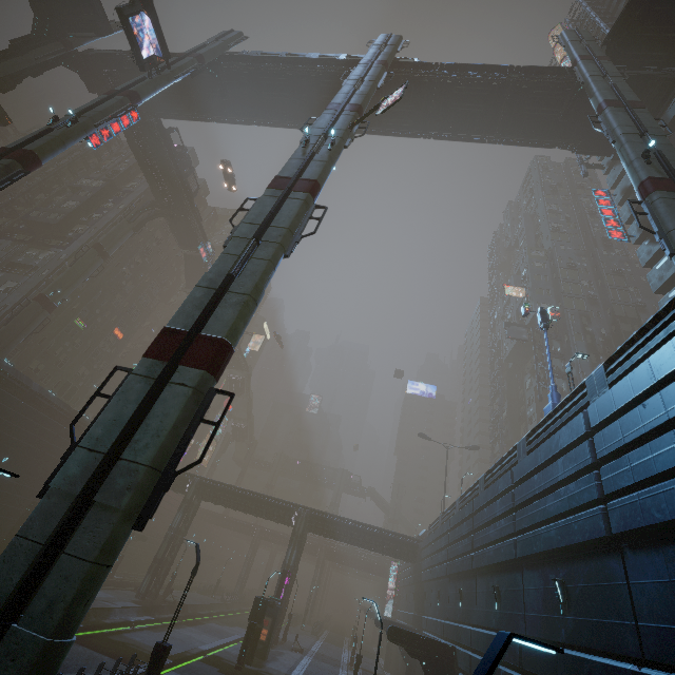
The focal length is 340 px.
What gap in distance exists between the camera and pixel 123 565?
165 ft

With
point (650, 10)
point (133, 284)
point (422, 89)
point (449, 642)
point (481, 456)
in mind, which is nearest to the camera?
point (449, 642)

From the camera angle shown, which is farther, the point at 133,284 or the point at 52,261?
the point at 133,284

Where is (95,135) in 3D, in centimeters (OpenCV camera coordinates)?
(-1588, -1325, 2214)

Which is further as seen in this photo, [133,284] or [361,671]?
[133,284]

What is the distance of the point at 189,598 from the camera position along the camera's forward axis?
4528 cm

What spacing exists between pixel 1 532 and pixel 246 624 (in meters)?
32.9

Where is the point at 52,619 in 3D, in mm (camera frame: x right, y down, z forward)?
(-4983, 4927, 5895)

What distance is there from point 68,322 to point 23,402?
16.6 meters

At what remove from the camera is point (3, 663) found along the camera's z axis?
5.53 m

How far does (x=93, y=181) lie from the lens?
5244cm

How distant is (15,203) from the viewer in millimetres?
50438

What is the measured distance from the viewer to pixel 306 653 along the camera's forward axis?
34750 millimetres

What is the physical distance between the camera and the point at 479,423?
74.1 meters

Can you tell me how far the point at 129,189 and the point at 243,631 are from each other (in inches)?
2554

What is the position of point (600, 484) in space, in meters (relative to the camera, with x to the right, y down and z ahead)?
(7.16, 4.01, 9.19)

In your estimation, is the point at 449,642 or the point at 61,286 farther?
the point at 61,286

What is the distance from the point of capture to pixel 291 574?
3472 centimetres

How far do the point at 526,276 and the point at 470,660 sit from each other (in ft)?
159

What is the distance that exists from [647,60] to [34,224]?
2703 inches

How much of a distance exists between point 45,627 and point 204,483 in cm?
3777

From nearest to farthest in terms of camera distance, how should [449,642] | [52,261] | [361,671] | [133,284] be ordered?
[449,642], [361,671], [52,261], [133,284]

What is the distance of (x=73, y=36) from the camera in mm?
32656
